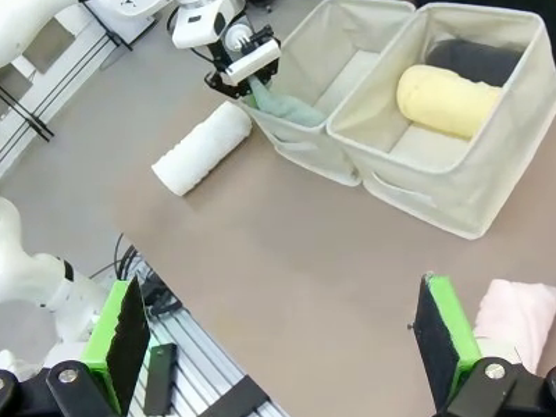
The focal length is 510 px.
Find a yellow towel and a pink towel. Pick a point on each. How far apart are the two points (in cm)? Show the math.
Yellow towel: at (451, 104), depth ≈ 66.9 cm
Pink towel: at (514, 317), depth ≈ 46.6 cm
Difference across the image ≈ 23.7 cm
Depth difference = 66.9 − 46.6 = 20.3 cm
Distance = √(difference across the image² + depth difference²) = √(23.7² + 20.3²) = 31.2 cm
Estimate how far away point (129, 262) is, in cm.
114.2
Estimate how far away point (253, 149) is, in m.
0.980
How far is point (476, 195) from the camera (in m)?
0.577
